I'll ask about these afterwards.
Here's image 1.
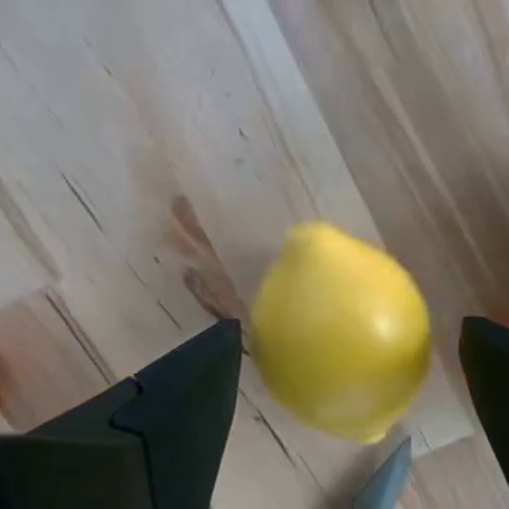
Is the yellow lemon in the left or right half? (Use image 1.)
Right.
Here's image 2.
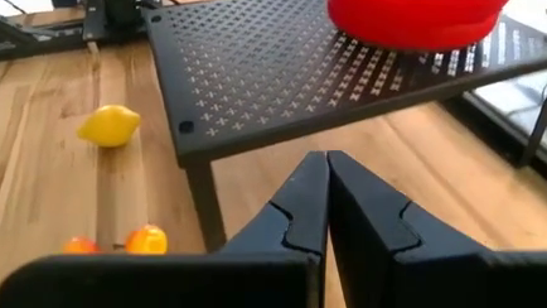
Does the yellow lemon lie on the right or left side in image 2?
Left.
